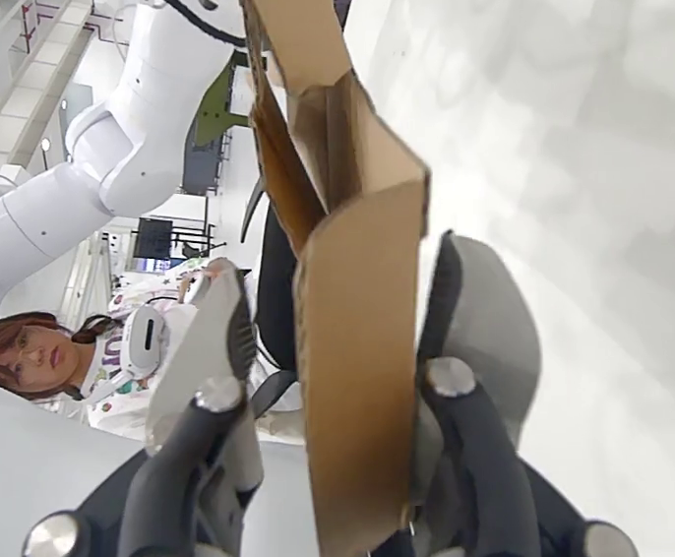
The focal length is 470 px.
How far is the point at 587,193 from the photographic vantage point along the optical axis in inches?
9.20

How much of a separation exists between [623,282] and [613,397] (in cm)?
5.5

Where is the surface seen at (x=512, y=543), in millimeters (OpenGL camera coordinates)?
(24, -36, -63)

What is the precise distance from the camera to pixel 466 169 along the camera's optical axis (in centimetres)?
34.3

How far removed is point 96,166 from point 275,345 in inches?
19.94

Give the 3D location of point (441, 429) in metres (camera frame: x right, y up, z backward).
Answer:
(0.019, -0.028, -0.087)

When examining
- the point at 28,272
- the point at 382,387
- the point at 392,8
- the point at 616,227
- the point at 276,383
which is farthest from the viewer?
the point at 276,383

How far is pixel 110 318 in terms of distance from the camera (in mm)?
1063

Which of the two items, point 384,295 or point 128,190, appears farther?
point 128,190

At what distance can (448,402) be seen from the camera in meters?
0.087

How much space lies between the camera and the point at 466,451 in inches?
2.99

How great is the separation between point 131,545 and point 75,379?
3.519ft

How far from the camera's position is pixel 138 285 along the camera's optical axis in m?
1.105

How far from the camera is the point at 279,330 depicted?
35.91 inches

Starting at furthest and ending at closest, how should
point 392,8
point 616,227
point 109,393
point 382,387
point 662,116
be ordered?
point 109,393 → point 392,8 → point 616,227 → point 662,116 → point 382,387

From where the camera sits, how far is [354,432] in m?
0.093

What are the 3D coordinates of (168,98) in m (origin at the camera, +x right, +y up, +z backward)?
(-0.167, 0.178, -0.458)

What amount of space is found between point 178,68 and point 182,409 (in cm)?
42.5

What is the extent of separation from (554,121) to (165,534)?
0.271 metres

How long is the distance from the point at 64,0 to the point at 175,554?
8.202m

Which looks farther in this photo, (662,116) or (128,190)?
(128,190)

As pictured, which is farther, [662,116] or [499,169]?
[499,169]

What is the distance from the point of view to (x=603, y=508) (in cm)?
22.0
